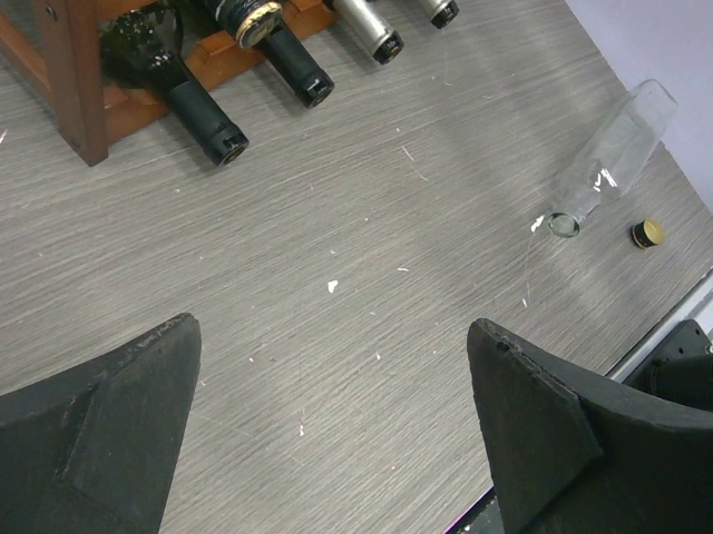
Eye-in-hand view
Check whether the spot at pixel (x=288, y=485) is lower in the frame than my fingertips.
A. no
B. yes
B. yes
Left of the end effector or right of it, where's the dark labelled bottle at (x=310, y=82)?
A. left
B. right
A. left
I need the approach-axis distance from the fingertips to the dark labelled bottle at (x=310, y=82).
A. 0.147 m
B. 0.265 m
B. 0.265 m
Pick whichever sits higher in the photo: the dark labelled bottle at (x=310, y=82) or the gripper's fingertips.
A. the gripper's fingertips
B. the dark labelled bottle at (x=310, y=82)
B. the dark labelled bottle at (x=310, y=82)
